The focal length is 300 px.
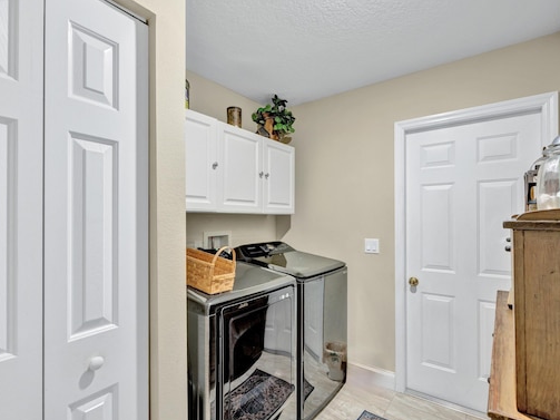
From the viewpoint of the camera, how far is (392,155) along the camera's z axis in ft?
7.61

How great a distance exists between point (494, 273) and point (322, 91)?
190 cm

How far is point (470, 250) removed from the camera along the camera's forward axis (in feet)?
6.68

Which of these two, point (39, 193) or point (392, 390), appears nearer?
point (39, 193)

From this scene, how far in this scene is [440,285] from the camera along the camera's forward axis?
7.04 ft

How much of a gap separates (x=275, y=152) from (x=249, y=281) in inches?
49.5

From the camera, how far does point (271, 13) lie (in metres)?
1.62

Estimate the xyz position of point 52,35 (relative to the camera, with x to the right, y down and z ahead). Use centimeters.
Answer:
(-65, -50, 89)

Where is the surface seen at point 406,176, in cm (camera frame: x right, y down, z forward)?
(99, -25, 229)

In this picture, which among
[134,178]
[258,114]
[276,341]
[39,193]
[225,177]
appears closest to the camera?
[39,193]

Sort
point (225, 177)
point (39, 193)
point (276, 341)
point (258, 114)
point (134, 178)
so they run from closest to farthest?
point (39, 193) < point (134, 178) < point (276, 341) < point (225, 177) < point (258, 114)

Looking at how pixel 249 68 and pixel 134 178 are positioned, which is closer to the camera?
pixel 134 178

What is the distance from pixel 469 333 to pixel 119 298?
220 cm

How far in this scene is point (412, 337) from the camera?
7.37ft

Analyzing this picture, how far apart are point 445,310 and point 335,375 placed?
96 centimetres

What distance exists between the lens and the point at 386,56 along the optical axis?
2007 mm

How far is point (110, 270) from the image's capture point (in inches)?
39.8

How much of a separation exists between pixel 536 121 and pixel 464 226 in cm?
76

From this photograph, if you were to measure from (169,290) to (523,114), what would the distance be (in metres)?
2.30

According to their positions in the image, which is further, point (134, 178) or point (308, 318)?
point (308, 318)

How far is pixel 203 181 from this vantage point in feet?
6.36

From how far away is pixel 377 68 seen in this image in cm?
217

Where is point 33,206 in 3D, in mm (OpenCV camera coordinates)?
(-685, -8, 844)
